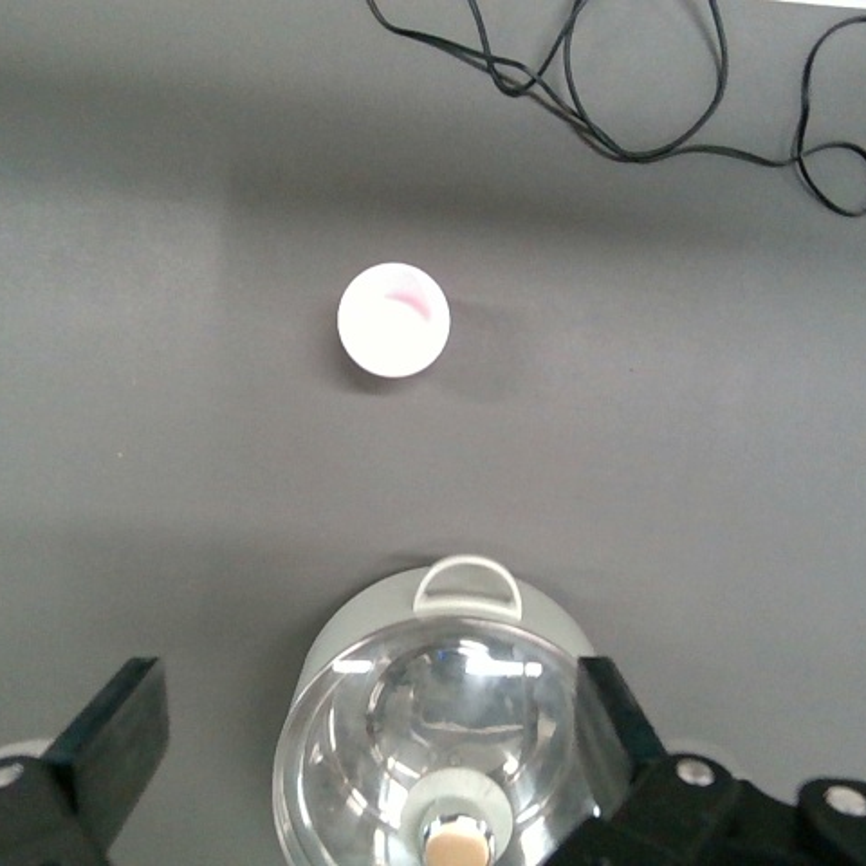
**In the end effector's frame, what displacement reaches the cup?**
right: 0.7 cm, then up: 10.3 cm, then forward: 39.5 cm

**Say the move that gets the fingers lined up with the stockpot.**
right: 5.1 cm, then down: 22.9 cm

